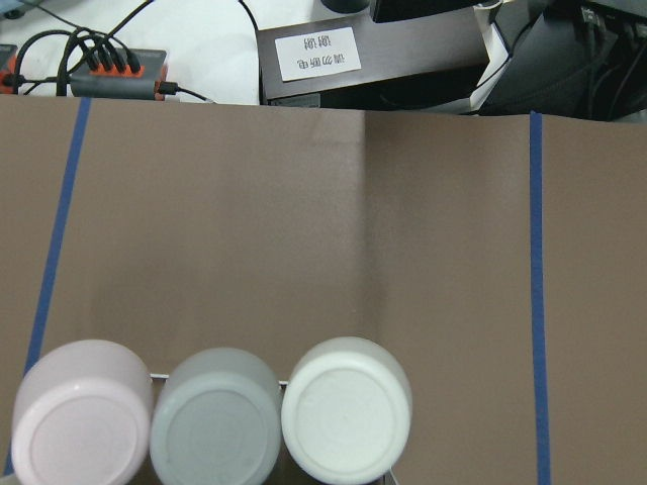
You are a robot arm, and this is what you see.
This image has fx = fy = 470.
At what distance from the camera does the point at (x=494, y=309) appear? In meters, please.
0.377 m
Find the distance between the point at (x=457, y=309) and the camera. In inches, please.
14.8 in
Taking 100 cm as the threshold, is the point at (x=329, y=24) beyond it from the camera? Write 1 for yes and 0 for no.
0
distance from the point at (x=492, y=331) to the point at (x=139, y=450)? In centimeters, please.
27.1 cm
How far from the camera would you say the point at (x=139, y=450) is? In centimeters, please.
21.7 cm
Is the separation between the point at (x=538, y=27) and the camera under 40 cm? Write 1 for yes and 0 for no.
0
